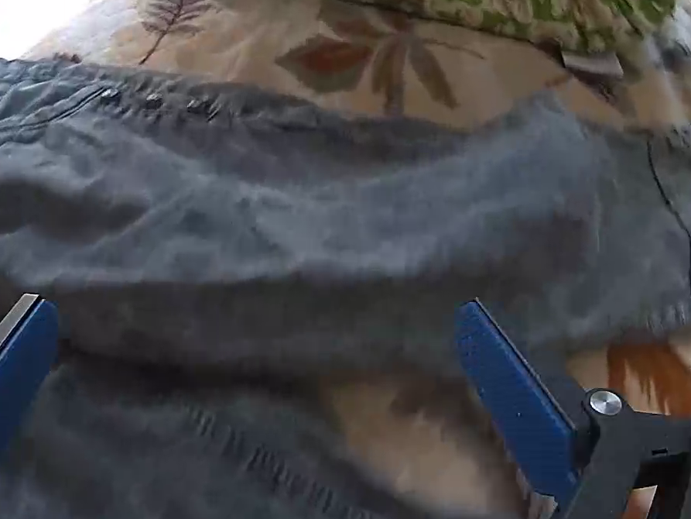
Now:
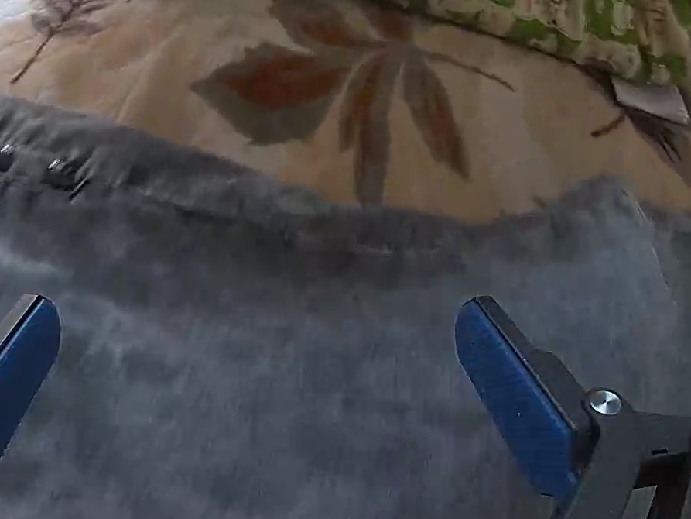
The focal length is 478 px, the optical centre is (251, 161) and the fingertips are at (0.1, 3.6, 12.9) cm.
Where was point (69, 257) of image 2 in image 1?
[213, 152]
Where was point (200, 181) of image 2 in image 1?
[290, 109]
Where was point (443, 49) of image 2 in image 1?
[436, 37]
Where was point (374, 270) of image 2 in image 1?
[403, 154]
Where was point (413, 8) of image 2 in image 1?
[414, 12]
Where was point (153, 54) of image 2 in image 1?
[245, 42]
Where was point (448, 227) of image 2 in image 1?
[445, 130]
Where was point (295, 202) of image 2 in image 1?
[351, 116]
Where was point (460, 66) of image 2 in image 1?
[448, 46]
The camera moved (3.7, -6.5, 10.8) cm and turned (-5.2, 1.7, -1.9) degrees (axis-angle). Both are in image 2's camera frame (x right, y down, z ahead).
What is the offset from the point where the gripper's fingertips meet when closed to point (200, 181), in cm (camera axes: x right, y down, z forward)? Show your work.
Same point in image 1: (290, 109)
Lens distortion: small
Corrected for the turn = (290, 109) rotated by (5.2, -1.7, 1.9) degrees = (279, 66)
Parallax in y = 66 - 181 = -115 px
Pixels from centre = 66 - 161 = -95 px
Depth = (focal length * move down - pixels from centre * move ahead) / parallax = (478 * (-6.5) - (-95) * 10.8) / (-115) = (-3107 - (-1026)) / (-115) = -2081 / (-115) = 18.1 cm
Right of the camera = (x - centre x) * depth / focal length = (200 - 251) * 18.1 / 478 = -1.9 cm
Down from the camera = (y - centre y) * depth / focal length = (181 - 161) * 18.1 / 478 = 0.8 cm
From the fingertips = (right, down, depth) - fingertips = (-1.9, 0.8, 18.1) - (0.1, 3.6, 12.9) = (-2.0, -2.8, 5.2) cm
Between the fingers? no
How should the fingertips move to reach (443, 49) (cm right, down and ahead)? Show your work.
Same point in image 1: (436, 37)
Lens distortion: too large to triangulate
Depth: about 23.4 cm
Right of the camera: about 10.2 cm
Down from the camera: about -5.9 cm
From the fingertips = (right, down, depth) - fingertips = (10.2, -5.9, 23.4) - (0.1, 3.6, 12.9) = (10.1, -9.5, 10.5) cm
Between the fingers? no
